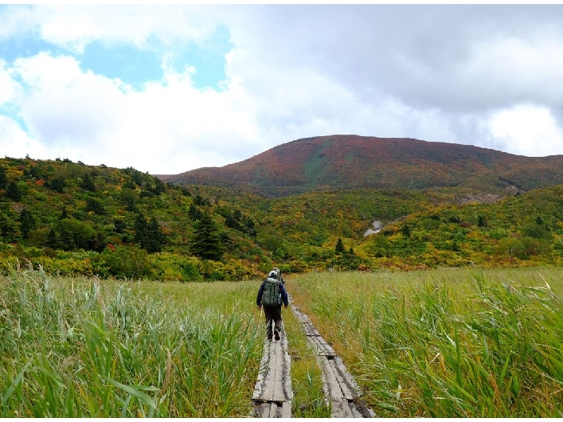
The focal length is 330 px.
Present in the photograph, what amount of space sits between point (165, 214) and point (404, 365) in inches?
1462

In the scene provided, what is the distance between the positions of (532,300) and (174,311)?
3835 mm

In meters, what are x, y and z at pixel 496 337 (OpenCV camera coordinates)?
(1.84, 1.08, 2.82)

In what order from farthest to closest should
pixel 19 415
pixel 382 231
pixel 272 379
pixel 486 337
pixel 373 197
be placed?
pixel 373 197 → pixel 382 231 → pixel 272 379 → pixel 486 337 → pixel 19 415

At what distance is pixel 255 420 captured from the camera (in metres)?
2.50

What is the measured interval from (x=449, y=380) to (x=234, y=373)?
2.19 meters

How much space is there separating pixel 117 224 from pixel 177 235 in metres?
5.61

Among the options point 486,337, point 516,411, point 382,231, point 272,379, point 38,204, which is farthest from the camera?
point 382,231

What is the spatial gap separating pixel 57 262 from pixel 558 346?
75.3 ft

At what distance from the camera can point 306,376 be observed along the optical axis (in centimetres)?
460

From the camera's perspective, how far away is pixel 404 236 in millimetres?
41366

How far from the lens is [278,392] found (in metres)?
4.06

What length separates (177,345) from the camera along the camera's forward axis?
3.65 meters

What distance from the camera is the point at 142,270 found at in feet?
73.2

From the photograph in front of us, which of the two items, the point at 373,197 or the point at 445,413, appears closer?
the point at 445,413

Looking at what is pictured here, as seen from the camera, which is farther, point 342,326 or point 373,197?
point 373,197

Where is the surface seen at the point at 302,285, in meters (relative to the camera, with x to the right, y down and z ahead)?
(1.08, 3.91, 17.25)

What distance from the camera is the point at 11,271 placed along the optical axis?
4.43 metres

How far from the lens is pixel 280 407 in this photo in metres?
3.71

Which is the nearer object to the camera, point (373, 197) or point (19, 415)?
point (19, 415)

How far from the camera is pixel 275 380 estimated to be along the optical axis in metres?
4.42

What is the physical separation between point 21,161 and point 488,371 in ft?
172

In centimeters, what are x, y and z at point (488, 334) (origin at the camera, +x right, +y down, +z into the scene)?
(187, 112, 298)
